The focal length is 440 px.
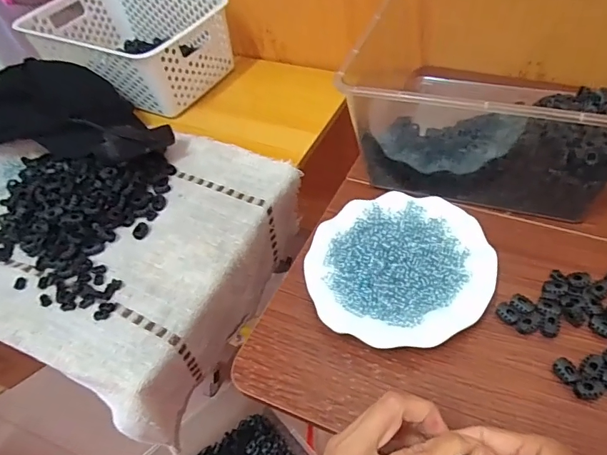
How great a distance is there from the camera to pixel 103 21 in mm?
867

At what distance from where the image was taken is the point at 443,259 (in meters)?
0.421

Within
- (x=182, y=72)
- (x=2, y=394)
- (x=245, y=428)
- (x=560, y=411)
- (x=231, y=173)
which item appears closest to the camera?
(x=560, y=411)

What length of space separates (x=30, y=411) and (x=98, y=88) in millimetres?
685

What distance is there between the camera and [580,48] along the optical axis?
577 mm

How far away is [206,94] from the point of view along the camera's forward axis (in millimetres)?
761

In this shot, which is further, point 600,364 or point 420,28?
point 420,28

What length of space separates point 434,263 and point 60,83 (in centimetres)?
60.4

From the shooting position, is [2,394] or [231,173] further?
[2,394]

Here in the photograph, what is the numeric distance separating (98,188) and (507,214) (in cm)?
50.4

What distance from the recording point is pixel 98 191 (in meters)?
0.589

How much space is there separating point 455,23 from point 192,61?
0.402m

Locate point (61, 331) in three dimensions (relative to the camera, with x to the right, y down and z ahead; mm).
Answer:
(-260, 114, 496)

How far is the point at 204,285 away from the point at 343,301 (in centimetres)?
17.9

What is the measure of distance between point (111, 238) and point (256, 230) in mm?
182

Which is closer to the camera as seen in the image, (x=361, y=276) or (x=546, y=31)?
(x=361, y=276)

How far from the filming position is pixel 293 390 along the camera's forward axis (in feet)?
1.286

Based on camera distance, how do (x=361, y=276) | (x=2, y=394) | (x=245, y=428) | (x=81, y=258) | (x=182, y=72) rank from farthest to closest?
(x=2, y=394)
(x=245, y=428)
(x=182, y=72)
(x=81, y=258)
(x=361, y=276)

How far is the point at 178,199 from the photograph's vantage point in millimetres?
610

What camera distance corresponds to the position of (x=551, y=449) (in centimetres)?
25.2

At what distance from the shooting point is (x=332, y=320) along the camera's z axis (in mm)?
398

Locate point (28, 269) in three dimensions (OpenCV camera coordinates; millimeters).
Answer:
(-325, 53, 557)

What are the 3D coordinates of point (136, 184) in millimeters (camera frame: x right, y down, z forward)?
(-218, -54, 608)
